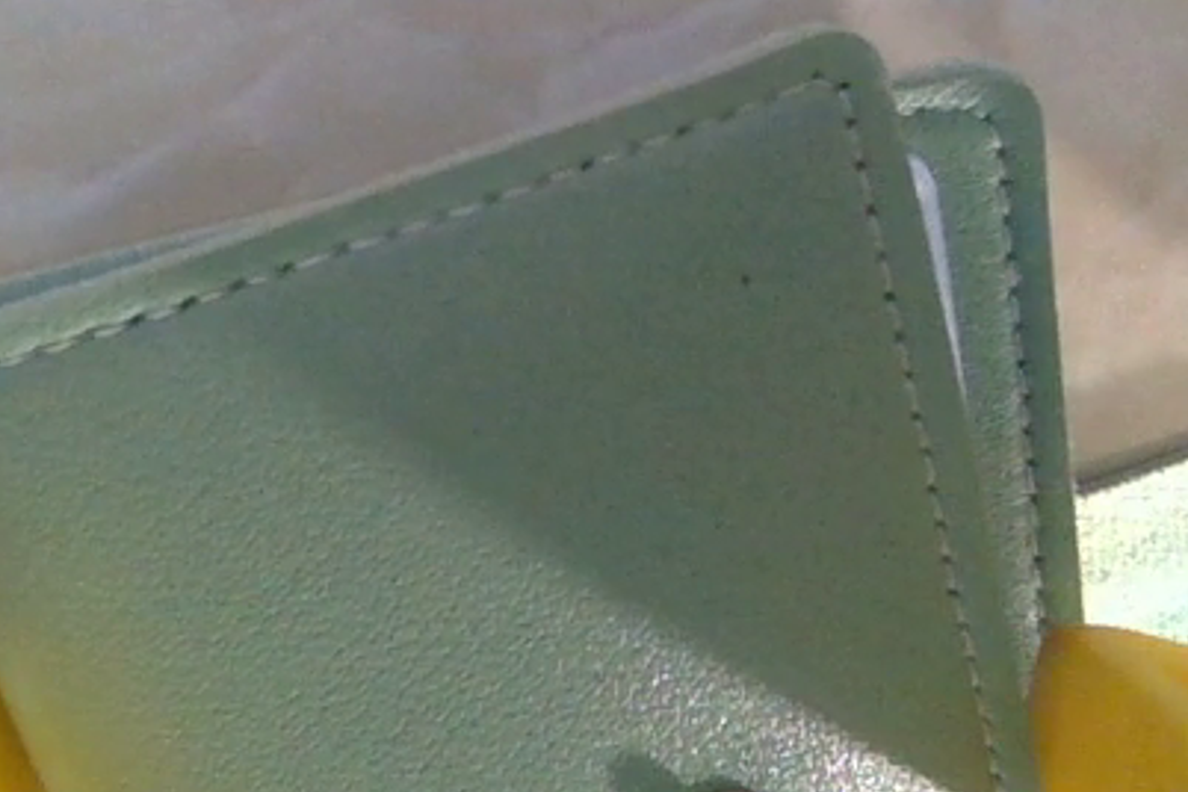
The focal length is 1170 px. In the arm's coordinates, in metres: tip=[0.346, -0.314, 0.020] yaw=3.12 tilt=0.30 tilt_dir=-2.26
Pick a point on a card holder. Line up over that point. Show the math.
Card holder: at (468, 542)
Spot straight below the gripper: (545, 679)
Error right in the picture: about -0.008 m
Error up in the picture: about 0.020 m
Picture right, in the arm's axes = (cos(yaw), sin(yaw)) = (cos(3.12), sin(3.12)) = (-1.000, 0.022)
Picture up, in the arm's axes = (-sin(yaw), cos(yaw)) = (-0.022, -1.000)
Move = error right * picture right + error up * picture up = -0.008 * (-1.000, 0.022) + 0.020 * (-0.022, -1.000) = (0.008, -0.020) m
Target = tip + move = (0.346, -0.314) + (0.008, -0.020) = (0.354, -0.334) m
Distance to move = sqrt(0.008^2 + (-0.020)^2) = 0.022 m
Lined up to begin with (within 0.02 m)? 0.022 >= 0.02, so no
